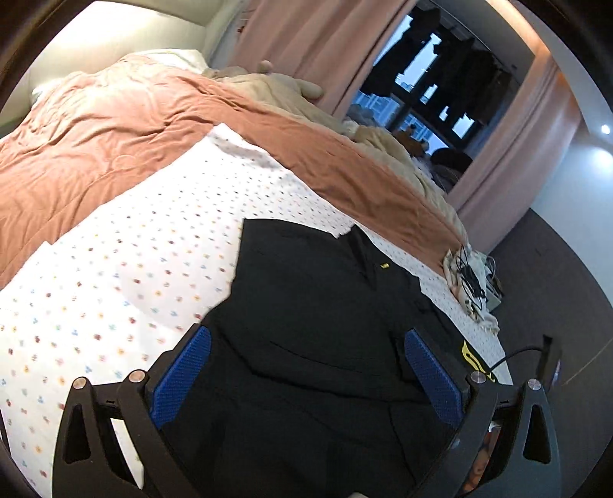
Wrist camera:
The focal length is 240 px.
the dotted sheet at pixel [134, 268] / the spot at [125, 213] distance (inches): 4.0
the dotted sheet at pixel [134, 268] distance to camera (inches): 8.7
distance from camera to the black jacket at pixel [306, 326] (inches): 11.1
